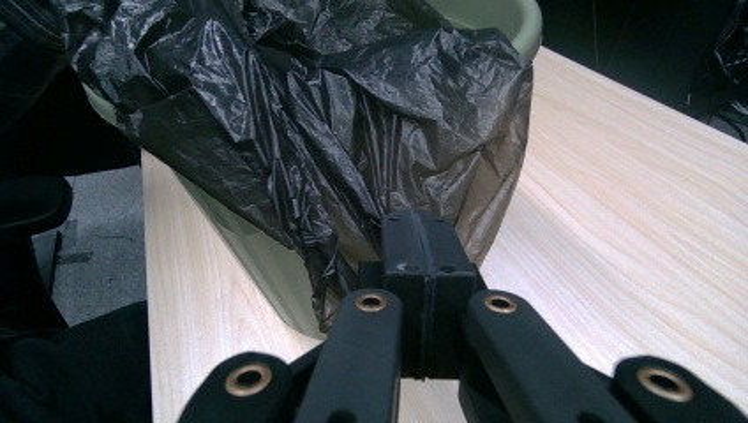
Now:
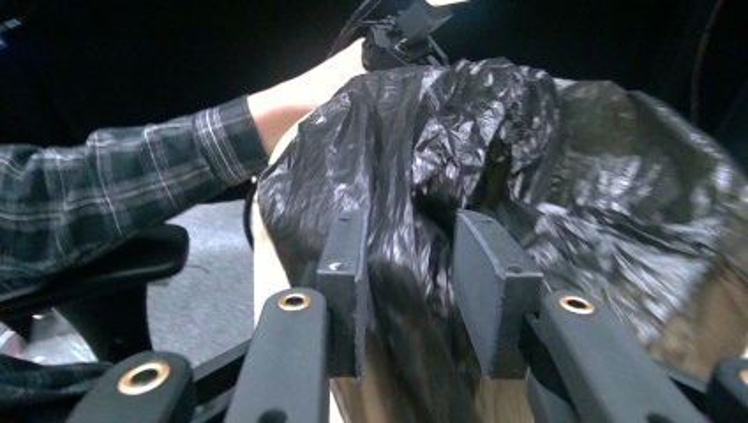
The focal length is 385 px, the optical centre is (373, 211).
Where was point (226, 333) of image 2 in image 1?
hidden
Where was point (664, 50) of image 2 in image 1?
out of view
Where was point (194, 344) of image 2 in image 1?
hidden
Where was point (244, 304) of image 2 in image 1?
hidden
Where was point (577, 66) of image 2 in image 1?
out of view
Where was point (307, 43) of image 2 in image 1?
out of view
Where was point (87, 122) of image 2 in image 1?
out of view
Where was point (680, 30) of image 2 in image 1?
out of view
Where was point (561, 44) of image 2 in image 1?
out of view
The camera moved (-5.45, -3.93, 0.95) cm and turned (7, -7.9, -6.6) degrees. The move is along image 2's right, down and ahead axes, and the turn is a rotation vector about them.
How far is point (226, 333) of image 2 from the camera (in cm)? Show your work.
In image 1: hidden, so can't triangulate
Depth ≈ 114.0 cm
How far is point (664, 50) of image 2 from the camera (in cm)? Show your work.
In image 1: out of view, so can't triangulate
Depth ≈ 130.0 cm
